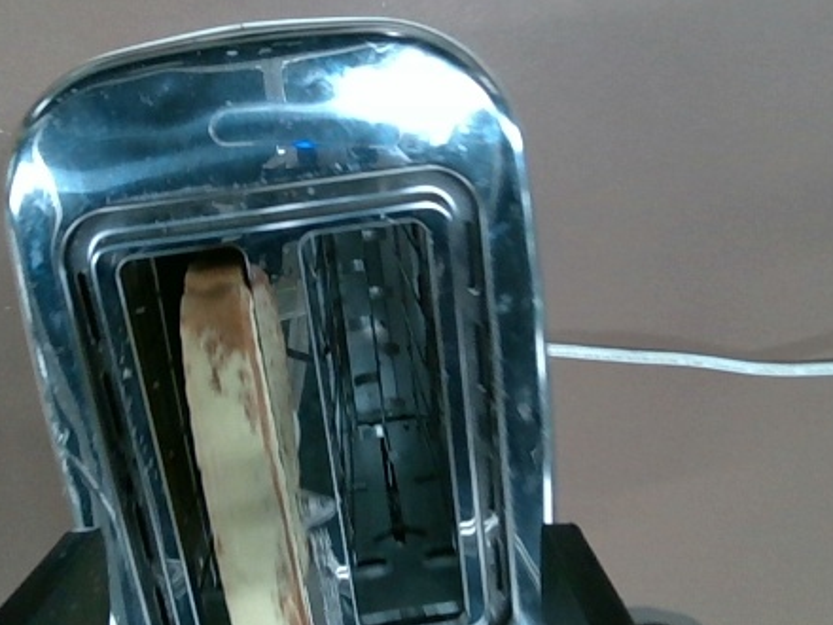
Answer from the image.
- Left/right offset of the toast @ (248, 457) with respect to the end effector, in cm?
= left by 2.2
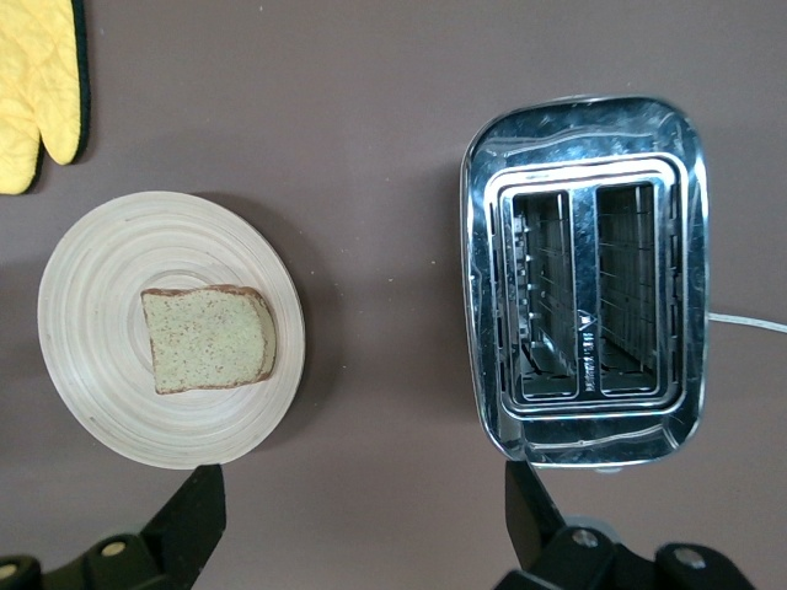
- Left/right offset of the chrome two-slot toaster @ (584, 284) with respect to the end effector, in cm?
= right by 13.6
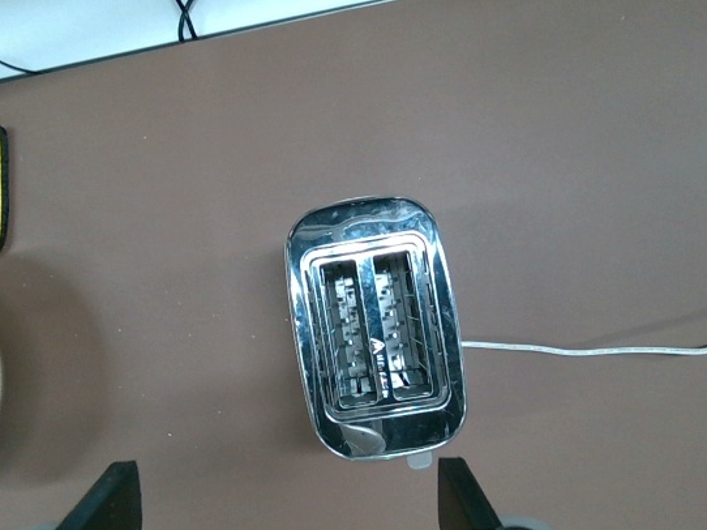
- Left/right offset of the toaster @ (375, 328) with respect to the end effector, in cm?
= right by 6.4
